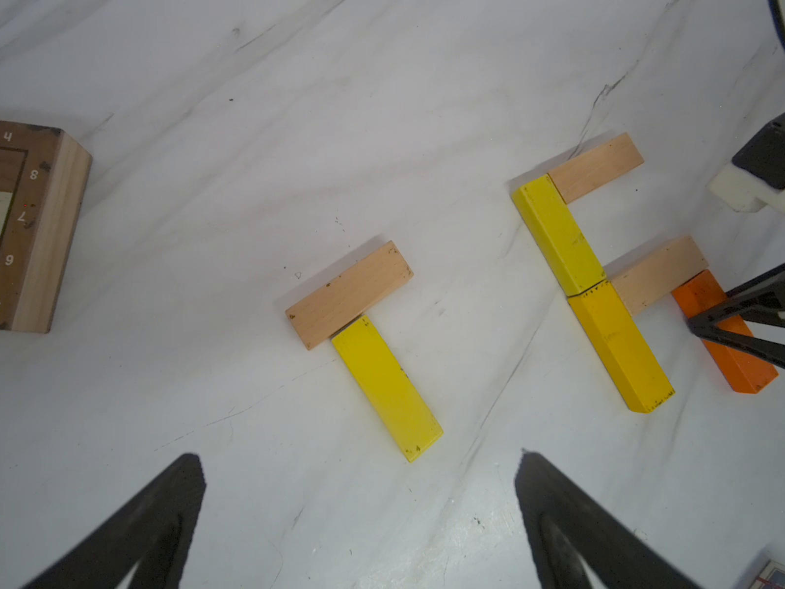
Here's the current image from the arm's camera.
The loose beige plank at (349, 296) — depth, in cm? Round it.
around 23cm
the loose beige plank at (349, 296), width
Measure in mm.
around 29mm
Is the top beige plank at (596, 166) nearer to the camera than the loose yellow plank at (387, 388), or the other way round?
the loose yellow plank
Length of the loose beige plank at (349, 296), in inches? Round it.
around 3in
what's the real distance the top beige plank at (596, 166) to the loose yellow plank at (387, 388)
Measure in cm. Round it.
around 24cm
